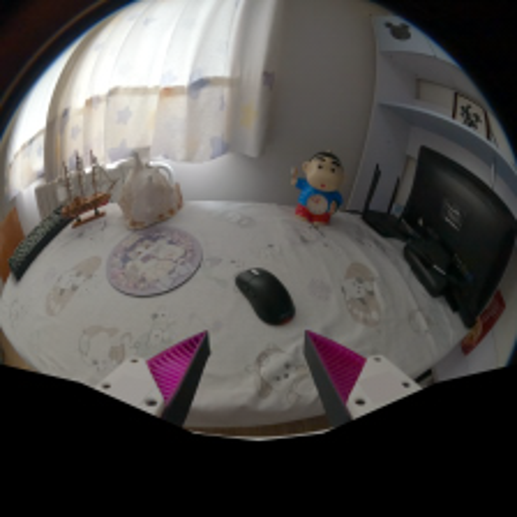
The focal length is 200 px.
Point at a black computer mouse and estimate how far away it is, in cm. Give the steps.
Pixel: (266, 294)
Edge pixels: (252, 305), (283, 284)
Span in the image = √((283 - 252)² + (305 - 284)²) = 37 px
True span ≈ 6.1 cm
Depth = focal length · true span / span in the image = 200 · 6.1 / 37 = 33.0 cm
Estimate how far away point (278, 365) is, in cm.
25.7
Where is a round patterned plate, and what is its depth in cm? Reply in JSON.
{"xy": [153, 261], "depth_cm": 37.7}
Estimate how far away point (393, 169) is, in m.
0.800
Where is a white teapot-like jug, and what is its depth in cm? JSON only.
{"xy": [146, 190], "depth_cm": 42.1}
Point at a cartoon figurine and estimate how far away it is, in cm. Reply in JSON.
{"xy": [319, 190], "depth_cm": 53.5}
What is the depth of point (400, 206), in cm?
82.5
